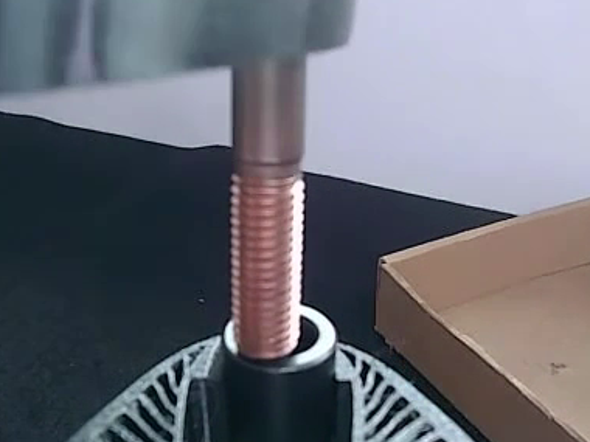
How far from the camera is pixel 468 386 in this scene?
0.978 feet

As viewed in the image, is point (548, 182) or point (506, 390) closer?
point (506, 390)

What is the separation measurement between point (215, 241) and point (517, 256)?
0.18 meters

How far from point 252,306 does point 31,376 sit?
268 millimetres

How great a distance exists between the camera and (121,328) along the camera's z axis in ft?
1.23

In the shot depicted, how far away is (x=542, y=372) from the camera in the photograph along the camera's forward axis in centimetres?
33.0

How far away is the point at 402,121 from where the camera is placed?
0.48 meters

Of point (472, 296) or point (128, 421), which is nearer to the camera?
point (128, 421)

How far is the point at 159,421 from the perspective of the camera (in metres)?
0.10

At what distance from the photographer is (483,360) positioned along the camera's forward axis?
0.28 meters

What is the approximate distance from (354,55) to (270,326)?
1.260 ft

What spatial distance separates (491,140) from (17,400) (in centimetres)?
32.0

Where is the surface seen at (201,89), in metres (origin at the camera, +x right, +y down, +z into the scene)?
(-0.070, -0.099, 0.532)

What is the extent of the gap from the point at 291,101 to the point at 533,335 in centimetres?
29.2

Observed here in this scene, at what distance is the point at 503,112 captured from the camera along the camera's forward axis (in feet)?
1.47

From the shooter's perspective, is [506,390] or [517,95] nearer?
[506,390]

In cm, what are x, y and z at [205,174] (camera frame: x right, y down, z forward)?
(-6.7, -3.5, 53.1)

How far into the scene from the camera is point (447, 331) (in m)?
0.30

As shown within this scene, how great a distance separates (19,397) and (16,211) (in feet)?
0.60

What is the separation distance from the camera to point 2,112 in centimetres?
63.4

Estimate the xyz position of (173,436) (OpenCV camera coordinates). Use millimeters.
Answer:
(-18, 32, 104)

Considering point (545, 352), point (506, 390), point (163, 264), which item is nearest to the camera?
point (506, 390)

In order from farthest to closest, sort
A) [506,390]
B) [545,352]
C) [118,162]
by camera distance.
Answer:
[118,162] > [545,352] > [506,390]
